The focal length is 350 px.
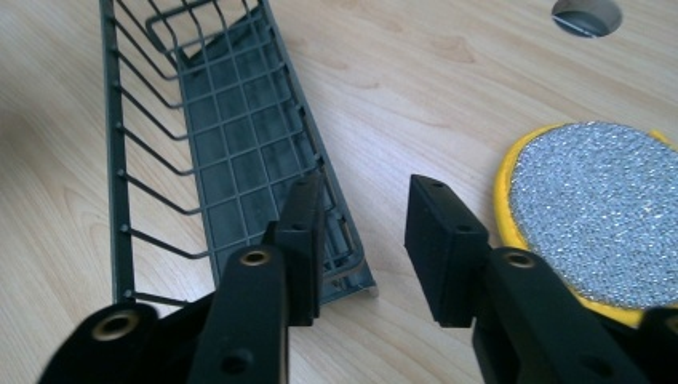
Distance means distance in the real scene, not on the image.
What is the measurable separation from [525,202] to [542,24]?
173 mm

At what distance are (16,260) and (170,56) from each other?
19.0cm

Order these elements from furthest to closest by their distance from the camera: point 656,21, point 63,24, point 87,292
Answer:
1. point 63,24
2. point 656,21
3. point 87,292

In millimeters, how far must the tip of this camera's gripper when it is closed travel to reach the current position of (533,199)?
127

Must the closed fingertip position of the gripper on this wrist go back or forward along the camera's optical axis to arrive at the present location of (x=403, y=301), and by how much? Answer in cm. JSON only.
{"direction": "forward", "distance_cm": 9.7}

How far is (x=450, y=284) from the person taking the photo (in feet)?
0.251

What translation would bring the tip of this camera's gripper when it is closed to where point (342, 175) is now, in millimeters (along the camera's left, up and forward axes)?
(6, 18, 135)

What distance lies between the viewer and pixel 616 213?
18.2 cm

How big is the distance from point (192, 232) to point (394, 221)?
14.1 cm

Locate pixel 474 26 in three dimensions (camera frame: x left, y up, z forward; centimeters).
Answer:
(-11.2, 13.6, 28.4)

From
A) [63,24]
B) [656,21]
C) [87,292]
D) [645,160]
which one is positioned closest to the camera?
[645,160]

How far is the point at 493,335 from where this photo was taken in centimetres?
6.8

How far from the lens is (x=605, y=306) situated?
172 mm

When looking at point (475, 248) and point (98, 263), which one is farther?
point (98, 263)

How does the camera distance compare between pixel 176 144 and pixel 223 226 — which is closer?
pixel 223 226

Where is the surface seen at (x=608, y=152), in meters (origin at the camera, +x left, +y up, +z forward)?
(-0.153, 0.022, 0.196)

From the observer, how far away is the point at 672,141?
8.84 inches

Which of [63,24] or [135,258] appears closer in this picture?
[135,258]

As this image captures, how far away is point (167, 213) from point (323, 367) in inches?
6.08

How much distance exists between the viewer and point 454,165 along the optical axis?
0.238 m

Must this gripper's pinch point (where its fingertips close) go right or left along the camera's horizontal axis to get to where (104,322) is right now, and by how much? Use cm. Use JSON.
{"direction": "left", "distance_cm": 4.8}

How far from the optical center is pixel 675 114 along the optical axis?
0.232 metres

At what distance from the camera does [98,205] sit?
0.264 metres

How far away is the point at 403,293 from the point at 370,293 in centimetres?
2.0

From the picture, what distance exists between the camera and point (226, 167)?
0.244m

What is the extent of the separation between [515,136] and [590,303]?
11.6 cm

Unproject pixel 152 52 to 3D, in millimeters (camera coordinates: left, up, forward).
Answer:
(174, 131, 324)
